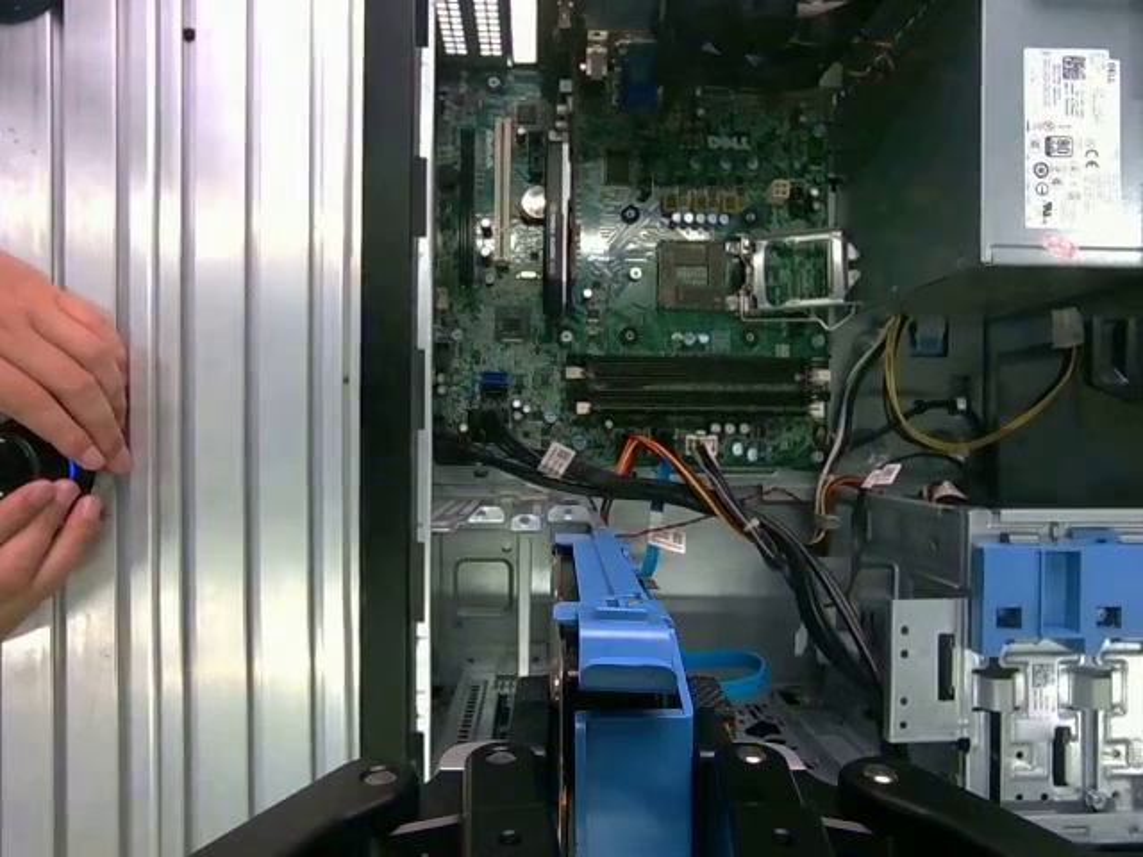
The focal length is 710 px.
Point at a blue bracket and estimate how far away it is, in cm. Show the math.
Position in the image: (633, 745)
Opposite edges: (578, 699), (688, 689)
Apparent size = √((688 - 578)² + (699 - 689)²) = 110 px
Real size ≈ 2.0 cm
Depth = focal length × real size / apparent size = 710 × 2.0 / 110 = 12.9 cm
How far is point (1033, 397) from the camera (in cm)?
40.3
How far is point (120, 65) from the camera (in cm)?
44.2
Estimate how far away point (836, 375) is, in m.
0.450
